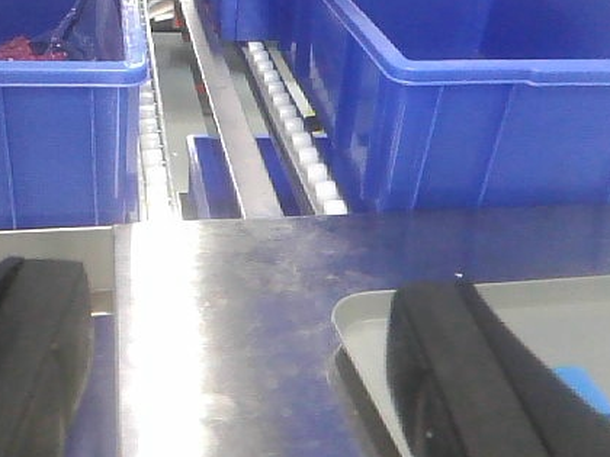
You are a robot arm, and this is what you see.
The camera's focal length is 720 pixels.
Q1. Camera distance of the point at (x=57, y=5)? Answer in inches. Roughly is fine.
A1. 36 in

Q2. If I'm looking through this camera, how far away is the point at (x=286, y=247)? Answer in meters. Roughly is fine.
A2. 0.58 m

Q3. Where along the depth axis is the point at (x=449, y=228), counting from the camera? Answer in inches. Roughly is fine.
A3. 25 in

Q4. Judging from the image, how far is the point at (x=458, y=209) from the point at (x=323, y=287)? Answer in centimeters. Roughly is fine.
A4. 19 cm

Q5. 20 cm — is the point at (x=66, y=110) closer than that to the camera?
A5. No

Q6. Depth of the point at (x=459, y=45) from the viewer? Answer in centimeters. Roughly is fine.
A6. 107 cm

